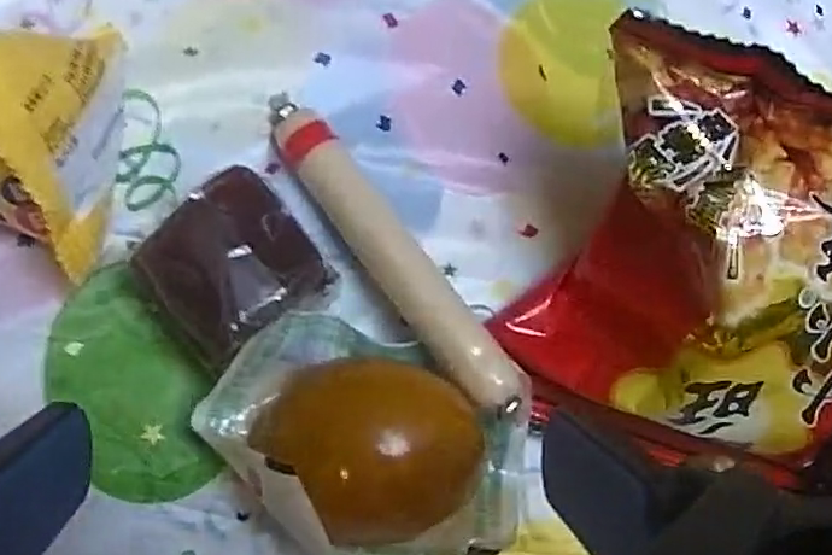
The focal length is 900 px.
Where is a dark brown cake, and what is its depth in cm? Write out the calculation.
Pixel: (228, 281)
Edges: (163, 319), (291, 214)
Size in the image = √((291 − 163)² + (319 − 214)²) = 166 px
Real size ≈ 3.4 cm
Distance = focal length × real size / size in the image = 900 × 3.4 / 166 = 18.4 cm
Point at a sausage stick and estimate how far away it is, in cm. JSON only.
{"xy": [397, 263], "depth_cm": 19.4}
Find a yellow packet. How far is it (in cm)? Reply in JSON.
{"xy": [23, 149], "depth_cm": 15.9}
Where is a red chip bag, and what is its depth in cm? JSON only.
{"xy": [740, 257], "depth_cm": 15.9}
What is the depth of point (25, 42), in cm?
16.8
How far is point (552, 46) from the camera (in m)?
0.233
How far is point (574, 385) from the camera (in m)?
0.188
